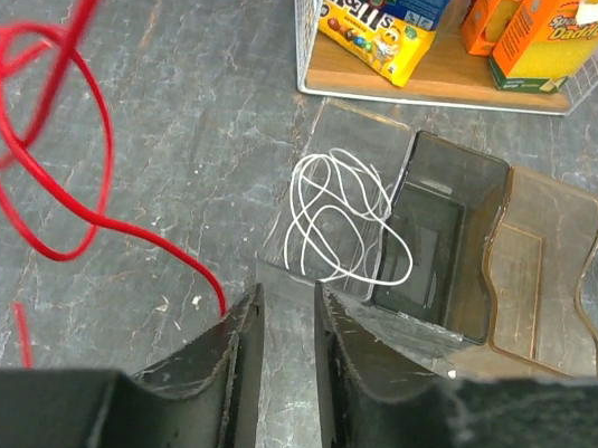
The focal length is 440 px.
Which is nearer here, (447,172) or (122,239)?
(122,239)

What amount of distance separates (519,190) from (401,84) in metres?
0.16

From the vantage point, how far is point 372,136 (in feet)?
1.42

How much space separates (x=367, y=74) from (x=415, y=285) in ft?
0.74

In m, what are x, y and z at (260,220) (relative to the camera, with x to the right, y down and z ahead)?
(-0.032, -0.003, 0.372)

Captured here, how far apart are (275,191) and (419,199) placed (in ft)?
0.44

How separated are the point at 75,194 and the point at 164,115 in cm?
11.0

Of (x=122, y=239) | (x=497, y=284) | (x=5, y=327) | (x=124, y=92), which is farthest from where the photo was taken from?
(x=124, y=92)

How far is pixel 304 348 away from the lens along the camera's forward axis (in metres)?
0.33

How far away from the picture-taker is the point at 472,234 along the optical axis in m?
0.38

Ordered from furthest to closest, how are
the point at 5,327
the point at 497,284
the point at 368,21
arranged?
the point at 368,21, the point at 497,284, the point at 5,327

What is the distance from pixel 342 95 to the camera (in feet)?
1.48

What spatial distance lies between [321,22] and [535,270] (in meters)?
0.32

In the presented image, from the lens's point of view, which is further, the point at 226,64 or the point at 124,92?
the point at 226,64

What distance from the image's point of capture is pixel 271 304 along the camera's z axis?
33.8cm

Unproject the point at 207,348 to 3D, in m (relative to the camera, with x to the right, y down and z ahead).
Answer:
(-0.019, 0.026, 0.091)

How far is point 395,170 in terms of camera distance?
416 mm

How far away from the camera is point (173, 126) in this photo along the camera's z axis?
1.330ft

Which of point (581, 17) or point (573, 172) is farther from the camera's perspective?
point (573, 172)

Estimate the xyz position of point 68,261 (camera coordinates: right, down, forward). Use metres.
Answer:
(-0.176, 0.029, 0.330)

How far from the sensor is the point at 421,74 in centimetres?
46.9

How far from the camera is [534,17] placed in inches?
16.43

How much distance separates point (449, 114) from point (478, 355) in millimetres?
270
